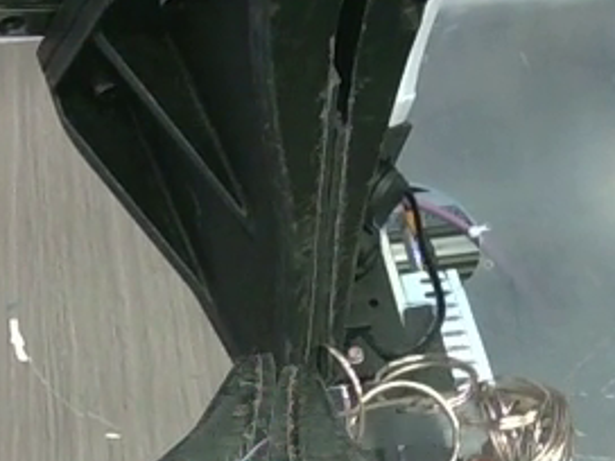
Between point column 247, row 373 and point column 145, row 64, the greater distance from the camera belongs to point column 145, row 64.
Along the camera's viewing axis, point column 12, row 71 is 0.688 meters out.
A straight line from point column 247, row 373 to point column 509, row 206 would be 0.516 meters long.
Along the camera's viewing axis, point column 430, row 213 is 0.619 meters out.
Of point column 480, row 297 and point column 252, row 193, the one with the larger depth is point column 480, row 297.
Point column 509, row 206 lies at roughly 0.627 meters from the camera.
